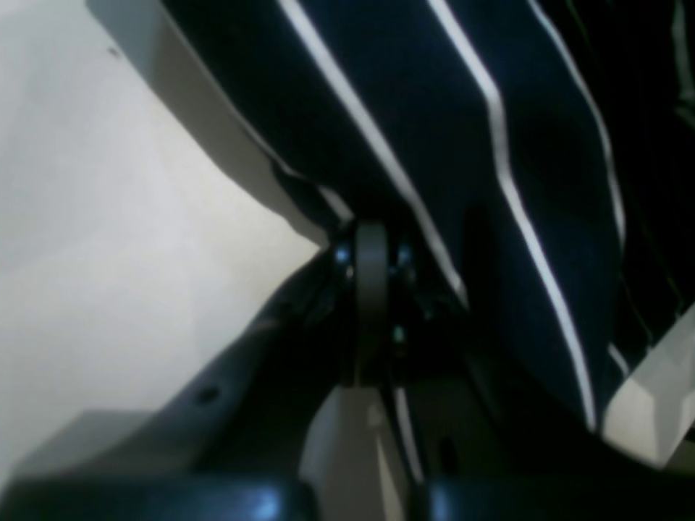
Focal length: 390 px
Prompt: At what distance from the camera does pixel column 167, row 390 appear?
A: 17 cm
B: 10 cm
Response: B

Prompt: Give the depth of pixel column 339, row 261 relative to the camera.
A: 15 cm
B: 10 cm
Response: B

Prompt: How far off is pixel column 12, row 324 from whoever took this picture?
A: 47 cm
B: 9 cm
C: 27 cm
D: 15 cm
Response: B

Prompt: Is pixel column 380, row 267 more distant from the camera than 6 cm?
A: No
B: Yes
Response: B

